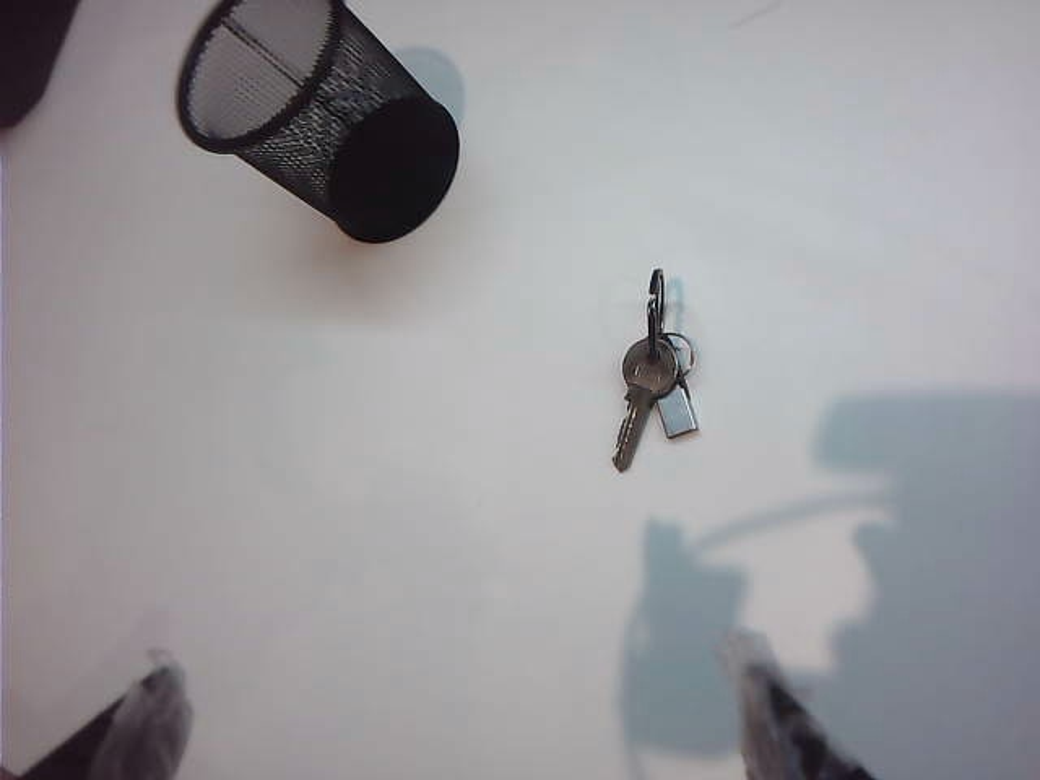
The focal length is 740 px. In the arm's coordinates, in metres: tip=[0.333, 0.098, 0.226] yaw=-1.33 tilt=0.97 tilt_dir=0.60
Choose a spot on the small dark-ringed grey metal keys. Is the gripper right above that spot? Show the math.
Small dark-ringed grey metal keys: pixel (652, 377)
Going straight down, the gripper lands at: (755, 663)
Gap right in the image ≈ -0.029 m
Gap up in the image ≈ 0.105 m
Image right, in the arm's axes = (cos(yaw), sin(yaw)) = (cos(-1.33), sin(-1.33)) = (0.238, -0.971)
Image up, in the arm's axes = (-sin(yaw), cos(yaw)) = (0.971, 0.238)
Move = gap right * image right + gap up * image up = -0.029 * (0.238, -0.971) + 0.105 * (0.971, 0.238) = (0.095, 0.053) m
Target = tip + move = (0.333, 0.098) + (0.095, 0.053) = (0.428, 0.151) m
Length of the move = sqrt(0.095^2 + 0.053^2) = 0.109 m
Lined up (within 0.02 m)? 0.109 >= 0.02, so no
